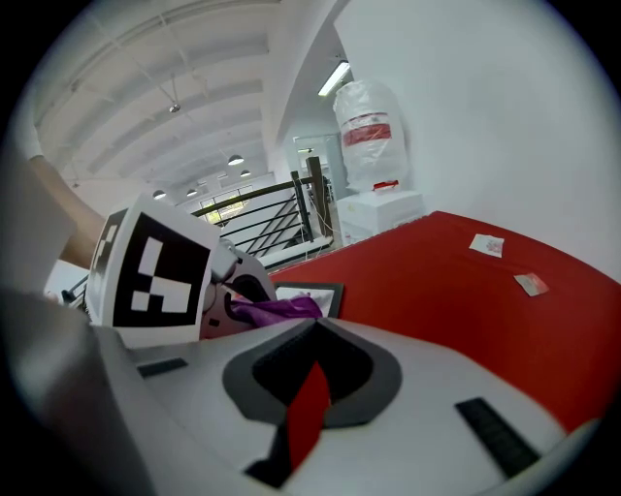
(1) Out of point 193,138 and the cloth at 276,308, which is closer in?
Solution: The cloth at 276,308 is in front.
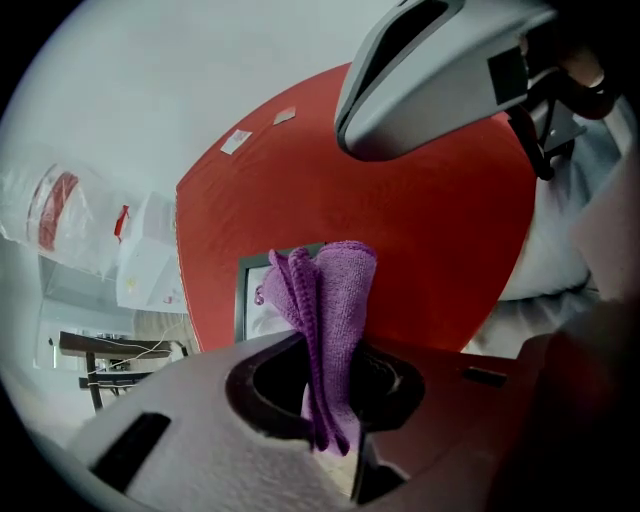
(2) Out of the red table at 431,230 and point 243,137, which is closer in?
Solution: The red table at 431,230 is in front.
